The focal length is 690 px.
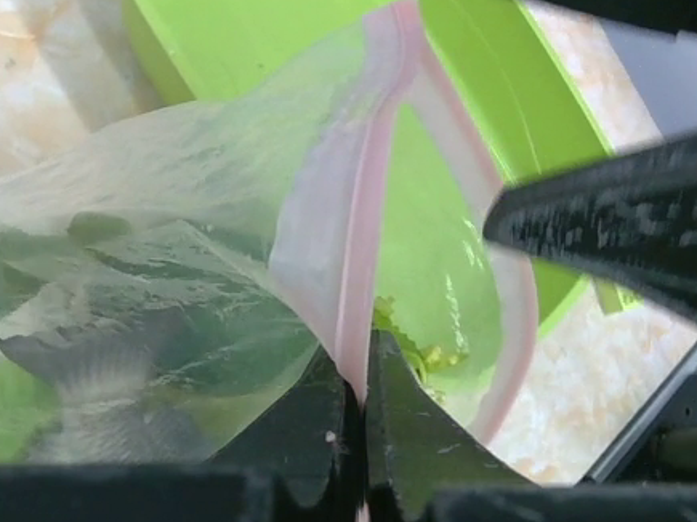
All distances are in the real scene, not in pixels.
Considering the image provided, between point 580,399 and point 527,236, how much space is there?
0.469 meters

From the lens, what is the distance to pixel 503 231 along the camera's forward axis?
5.07 inches

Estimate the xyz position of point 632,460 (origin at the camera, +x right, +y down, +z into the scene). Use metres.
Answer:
(0.231, 0.162, 0.557)

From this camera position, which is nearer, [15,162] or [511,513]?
[511,513]

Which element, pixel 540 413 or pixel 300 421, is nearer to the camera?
pixel 300 421

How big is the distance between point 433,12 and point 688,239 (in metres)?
0.479

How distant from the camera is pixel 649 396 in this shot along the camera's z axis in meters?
0.599

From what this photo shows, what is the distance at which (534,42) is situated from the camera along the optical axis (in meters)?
0.519

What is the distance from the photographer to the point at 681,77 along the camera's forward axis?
0.723m

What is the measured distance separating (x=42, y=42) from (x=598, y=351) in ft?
1.557

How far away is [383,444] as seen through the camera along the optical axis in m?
0.087

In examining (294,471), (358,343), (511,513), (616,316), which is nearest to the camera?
(511,513)

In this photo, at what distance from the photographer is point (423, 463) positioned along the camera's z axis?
0.081 metres

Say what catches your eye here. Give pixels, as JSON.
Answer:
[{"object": "zipper", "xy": [377, 162]}]

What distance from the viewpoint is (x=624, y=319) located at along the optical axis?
60.7 centimetres

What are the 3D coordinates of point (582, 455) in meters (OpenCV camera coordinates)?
(0.184, 0.153, 0.541)

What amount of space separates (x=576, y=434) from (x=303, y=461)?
0.510 m

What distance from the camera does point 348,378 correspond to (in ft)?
0.370
